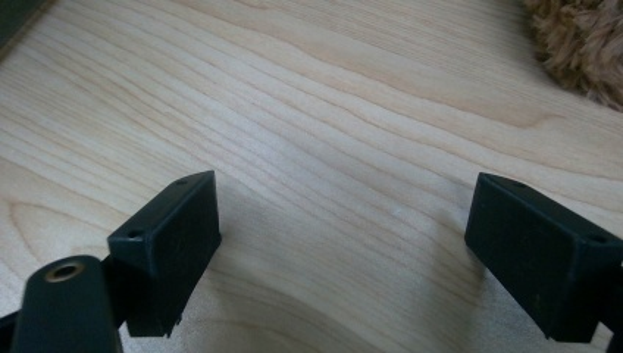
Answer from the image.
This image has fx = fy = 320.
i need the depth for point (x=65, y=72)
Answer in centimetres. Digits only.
13.7
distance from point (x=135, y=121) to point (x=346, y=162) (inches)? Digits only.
3.3
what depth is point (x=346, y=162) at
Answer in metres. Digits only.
0.116
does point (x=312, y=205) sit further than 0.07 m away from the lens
Yes
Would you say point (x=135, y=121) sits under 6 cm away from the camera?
No
